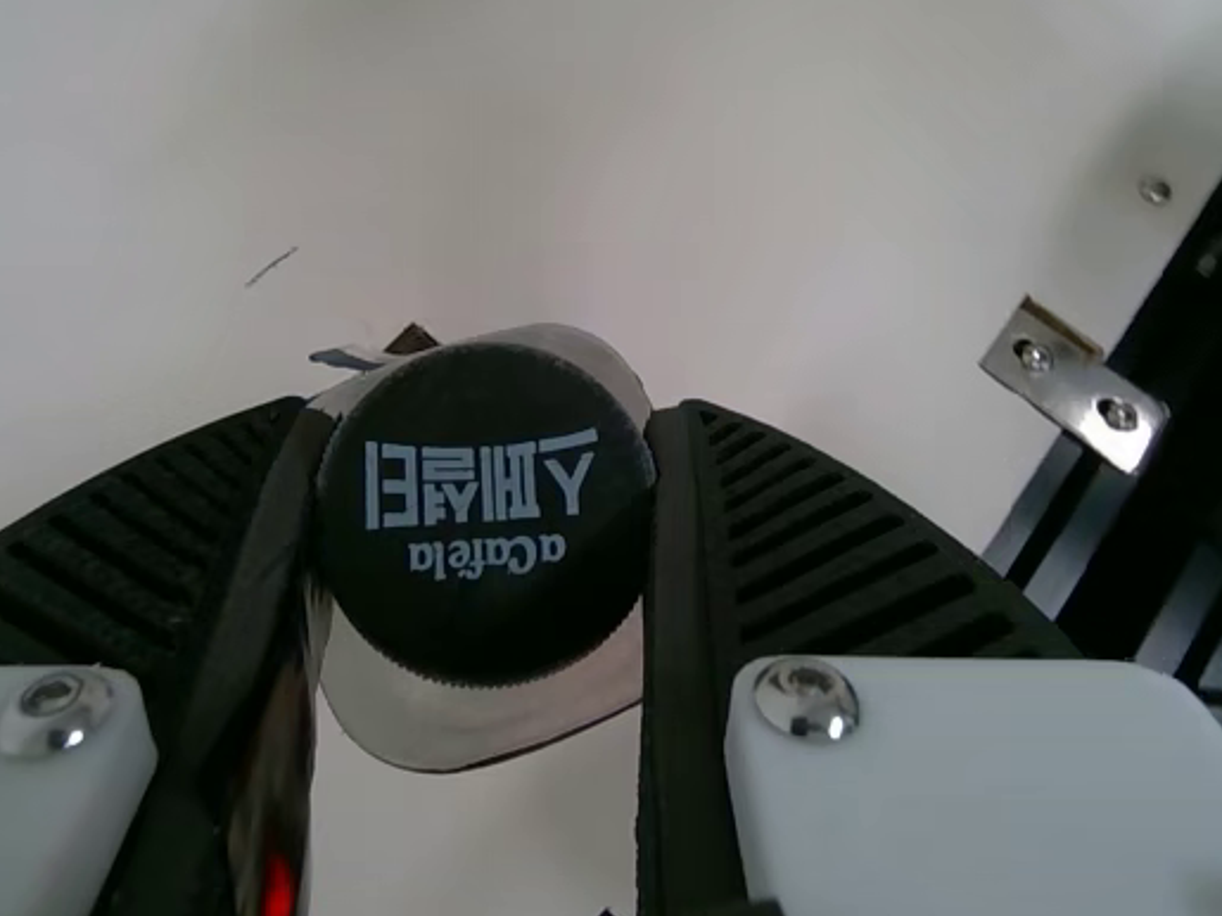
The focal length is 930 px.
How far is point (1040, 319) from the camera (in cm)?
37.4
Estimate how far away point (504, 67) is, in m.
0.393
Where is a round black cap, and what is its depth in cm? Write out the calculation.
Pixel: (485, 485)
Opposite edges: (465, 681), (502, 346)
Size in pixels = √((502 − 465)² + (681 − 346)²) = 337 px
Actual size ≈ 3.9 cm
Depth = focal length × actual size ÷ size in pixels = 930 × 3.9 ÷ 337 = 10.8 cm
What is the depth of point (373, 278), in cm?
36.4
